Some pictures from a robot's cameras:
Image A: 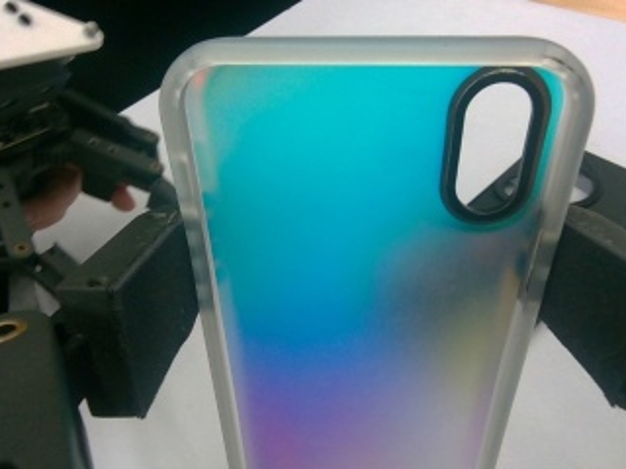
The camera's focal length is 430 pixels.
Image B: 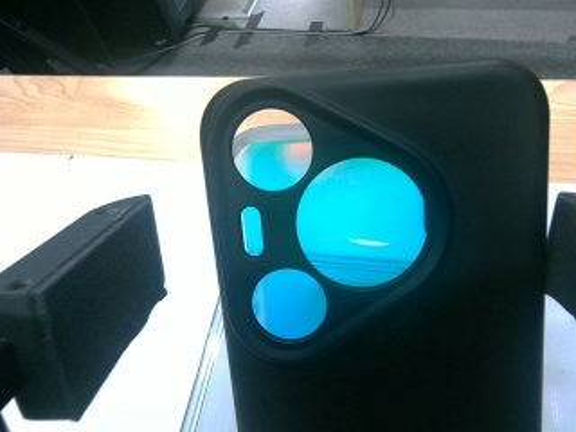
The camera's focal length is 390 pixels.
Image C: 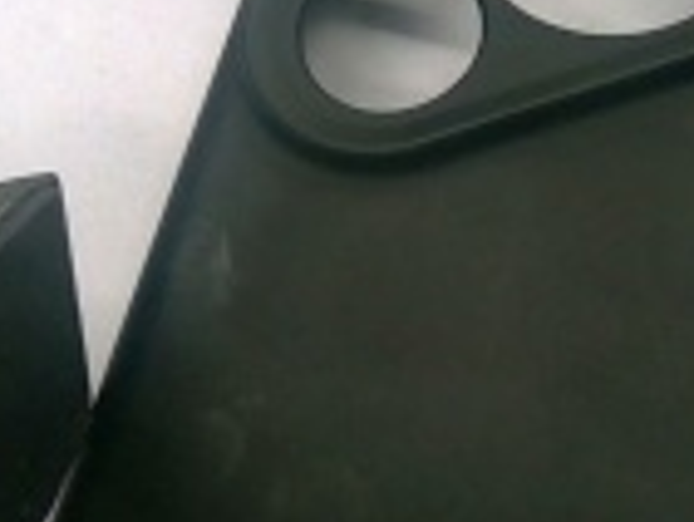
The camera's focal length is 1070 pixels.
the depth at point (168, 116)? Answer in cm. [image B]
I'd estimate 30.5 centimeters.
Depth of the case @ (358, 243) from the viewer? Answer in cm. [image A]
Estimated at 8.0 centimeters.
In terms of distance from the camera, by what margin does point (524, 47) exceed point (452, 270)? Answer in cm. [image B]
The gap is 118.5 centimeters.
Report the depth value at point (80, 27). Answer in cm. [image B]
The camera is 124.1 centimeters from point (80, 27).
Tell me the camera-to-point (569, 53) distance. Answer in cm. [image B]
Roughly 122.2 centimeters from the viewpoint.
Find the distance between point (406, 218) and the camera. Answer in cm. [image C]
The camera is 9.8 centimeters from point (406, 218).
